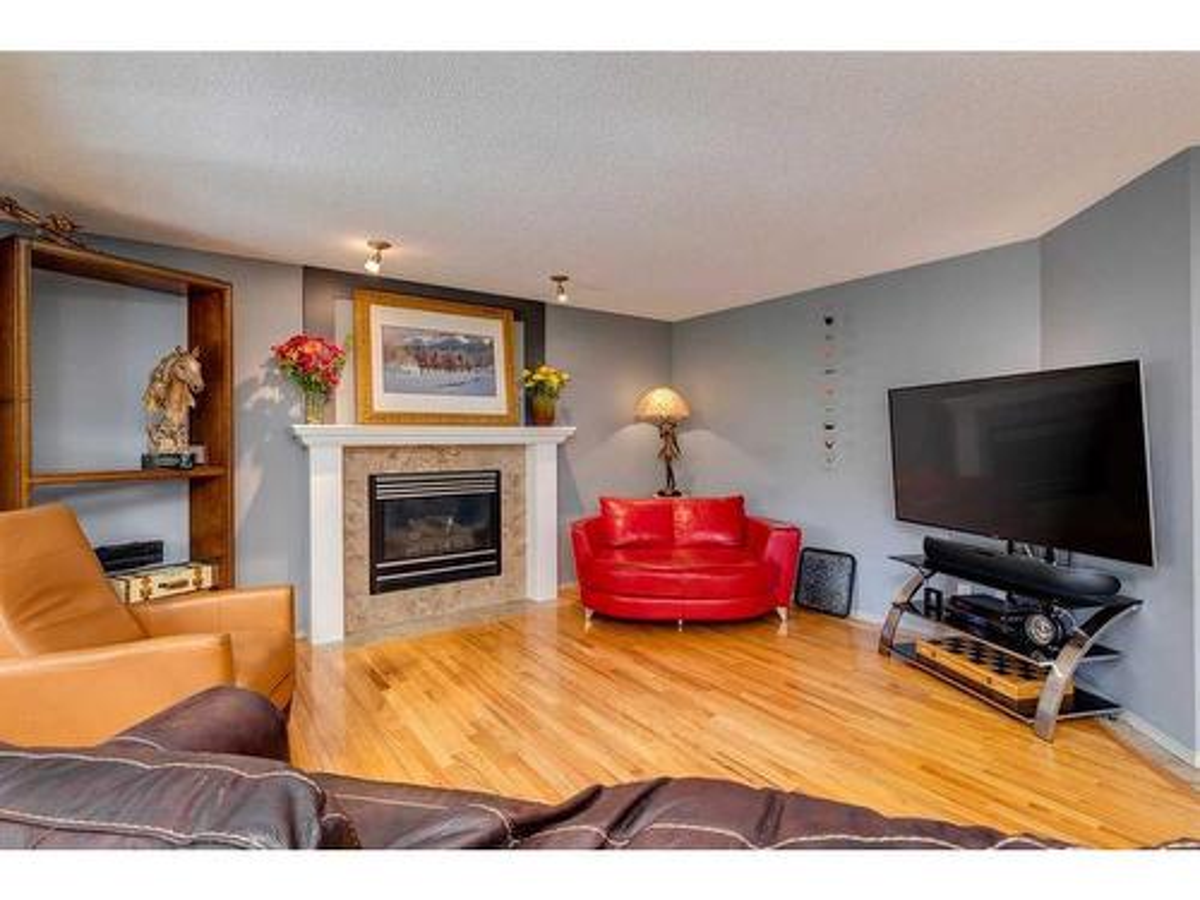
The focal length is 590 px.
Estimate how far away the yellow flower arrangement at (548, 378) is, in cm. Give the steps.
Edge pixels: (521, 376), (569, 382)
Physical size ≈ 35.3 cm
Size in the image = √((569 - 521)² + (382 - 376)²) = 48 px
Depth = focal length × physical size / size in the image = 590 × 35.3 / 48 = 433.9 cm
